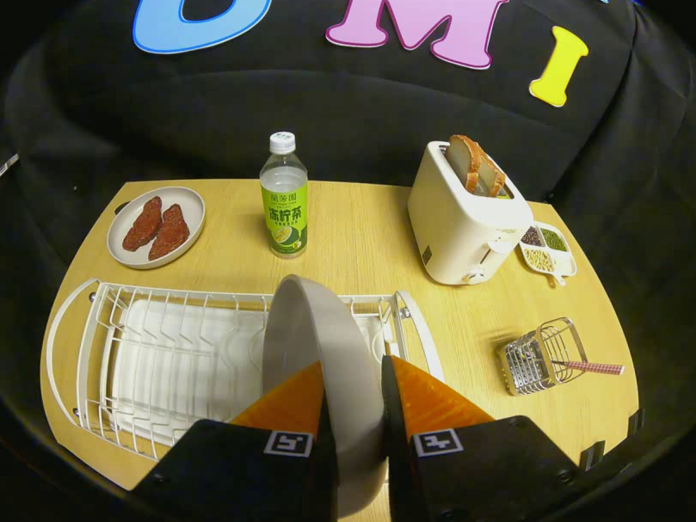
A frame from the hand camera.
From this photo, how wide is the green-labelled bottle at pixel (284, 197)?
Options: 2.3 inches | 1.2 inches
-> 2.3 inches
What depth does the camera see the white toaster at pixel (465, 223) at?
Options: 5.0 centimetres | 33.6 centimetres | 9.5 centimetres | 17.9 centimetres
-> 33.6 centimetres
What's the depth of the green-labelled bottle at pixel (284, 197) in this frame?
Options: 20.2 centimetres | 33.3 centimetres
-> 33.3 centimetres
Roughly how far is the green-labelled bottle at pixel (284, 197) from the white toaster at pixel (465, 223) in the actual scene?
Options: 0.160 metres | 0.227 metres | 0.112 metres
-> 0.227 metres
